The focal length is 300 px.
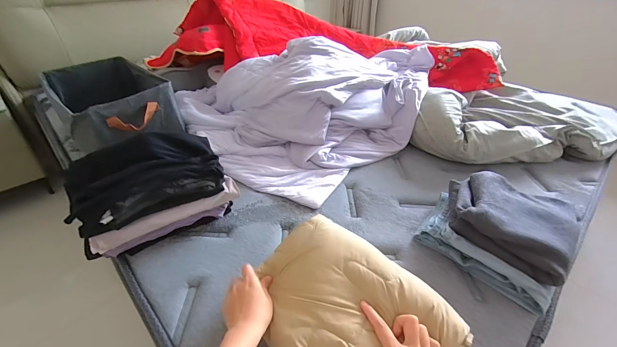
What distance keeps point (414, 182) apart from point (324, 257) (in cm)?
47.7

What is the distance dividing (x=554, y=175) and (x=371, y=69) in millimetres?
699

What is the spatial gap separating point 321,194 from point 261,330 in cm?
40.7

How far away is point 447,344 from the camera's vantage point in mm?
412

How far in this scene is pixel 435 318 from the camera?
1.408 ft

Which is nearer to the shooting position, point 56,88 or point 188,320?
point 188,320

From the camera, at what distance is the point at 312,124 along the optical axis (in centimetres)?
93.5

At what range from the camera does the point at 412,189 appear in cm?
83.5

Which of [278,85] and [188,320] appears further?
[278,85]

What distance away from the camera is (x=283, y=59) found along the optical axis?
43.81 inches

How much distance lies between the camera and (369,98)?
1013 mm

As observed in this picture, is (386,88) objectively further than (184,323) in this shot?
Yes

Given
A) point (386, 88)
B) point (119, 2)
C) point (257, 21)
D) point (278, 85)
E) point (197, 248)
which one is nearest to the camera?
point (197, 248)

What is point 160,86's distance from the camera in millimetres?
890

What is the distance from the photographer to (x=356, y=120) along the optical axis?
0.99 m

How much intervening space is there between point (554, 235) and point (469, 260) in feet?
0.50

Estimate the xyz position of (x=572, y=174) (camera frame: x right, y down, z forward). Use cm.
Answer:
(79.1, 0.2, 89.1)

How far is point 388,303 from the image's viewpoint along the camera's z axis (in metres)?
0.45

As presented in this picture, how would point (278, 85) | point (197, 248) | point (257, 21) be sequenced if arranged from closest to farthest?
point (197, 248) < point (278, 85) < point (257, 21)

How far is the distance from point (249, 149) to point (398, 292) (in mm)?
662

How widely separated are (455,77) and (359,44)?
0.46 meters

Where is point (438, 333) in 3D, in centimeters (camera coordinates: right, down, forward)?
(18.3, 22.5, 41.9)

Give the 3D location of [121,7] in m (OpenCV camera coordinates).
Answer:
(-0.989, -0.876, 1.574)
